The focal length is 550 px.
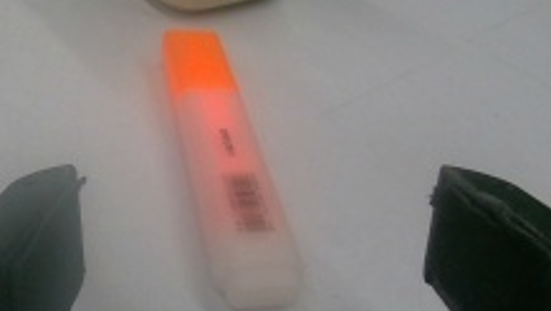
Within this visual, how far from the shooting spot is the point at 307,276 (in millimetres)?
166

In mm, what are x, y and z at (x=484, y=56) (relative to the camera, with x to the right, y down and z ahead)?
(109, -52, 307)

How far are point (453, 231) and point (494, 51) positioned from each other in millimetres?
248

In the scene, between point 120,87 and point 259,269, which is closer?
point 259,269

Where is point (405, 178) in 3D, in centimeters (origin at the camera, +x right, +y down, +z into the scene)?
(4.8, 0.9, 21.4)

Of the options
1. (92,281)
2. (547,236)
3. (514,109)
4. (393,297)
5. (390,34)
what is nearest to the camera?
(547,236)

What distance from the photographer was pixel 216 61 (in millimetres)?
208

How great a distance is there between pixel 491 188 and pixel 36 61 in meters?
0.175

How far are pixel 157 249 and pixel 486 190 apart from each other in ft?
0.320

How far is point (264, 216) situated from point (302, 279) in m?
0.024

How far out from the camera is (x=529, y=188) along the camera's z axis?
23.1 centimetres

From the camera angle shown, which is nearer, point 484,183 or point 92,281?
point 484,183

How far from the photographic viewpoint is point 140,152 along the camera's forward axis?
18.5 cm

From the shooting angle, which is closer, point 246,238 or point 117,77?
point 246,238

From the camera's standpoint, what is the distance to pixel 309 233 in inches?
7.04

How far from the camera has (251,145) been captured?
0.588ft

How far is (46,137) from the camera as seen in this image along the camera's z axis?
0.178 m

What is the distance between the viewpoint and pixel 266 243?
15.0cm

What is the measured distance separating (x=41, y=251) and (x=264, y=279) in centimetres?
8.0

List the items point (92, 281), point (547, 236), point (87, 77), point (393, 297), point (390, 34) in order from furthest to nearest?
point (390, 34), point (87, 77), point (393, 297), point (92, 281), point (547, 236)

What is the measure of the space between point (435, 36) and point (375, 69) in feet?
0.209

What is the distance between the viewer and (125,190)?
0.560 feet

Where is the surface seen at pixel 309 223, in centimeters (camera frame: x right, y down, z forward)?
(1.1, 2.3, 18.2)
